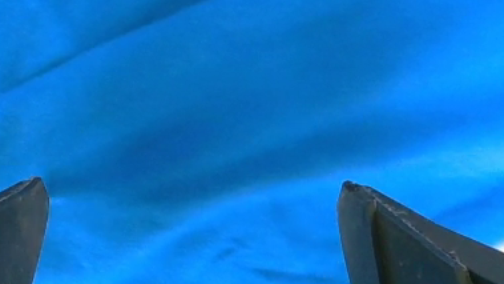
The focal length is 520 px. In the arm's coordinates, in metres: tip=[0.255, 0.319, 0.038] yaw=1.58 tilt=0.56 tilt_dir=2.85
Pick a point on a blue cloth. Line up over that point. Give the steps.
Blue cloth: at (193, 19)
Spot straight below the gripper: (184, 173)
Gap right in the image ≈ 0.002 m
Gap up in the image ≈ 0.047 m
Image right, in the arm's axes = (cos(yaw), sin(yaw)) = (cos(1.58), sin(1.58)) = (-0.009, 1.000)
Image up, in the arm's axes = (-sin(yaw), cos(yaw)) = (-1.000, -0.009)
Move = gap right · image right + gap up · image up = 0.002 · (-0.009, 1.000) + 0.047 · (-1.000, -0.009) = (-0.047, 0.002) m
New position = tip + move = (0.255, 0.319) + (-0.047, 0.002) = (0.208, 0.321) m
Length of the move = √((-0.047)² + 0.002²) = 0.047 m
Lined up before the move (within 0.02 m)? 0.047 ≥ 0.02, so no
